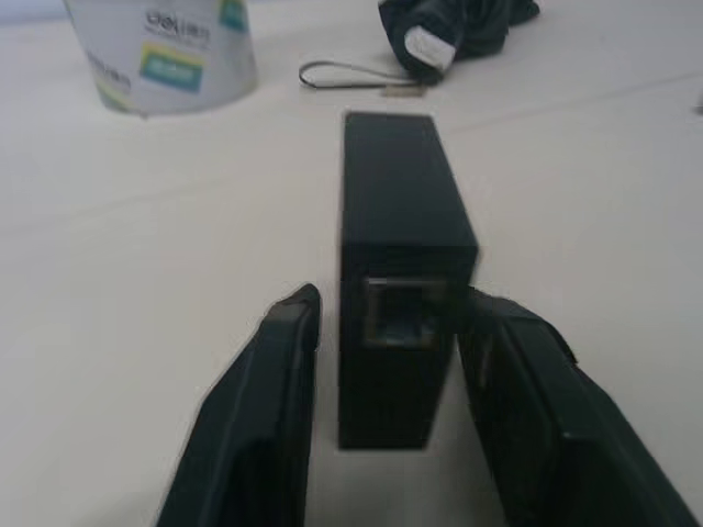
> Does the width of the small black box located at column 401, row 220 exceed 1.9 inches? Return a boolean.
False
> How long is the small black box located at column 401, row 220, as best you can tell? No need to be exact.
~3 inches
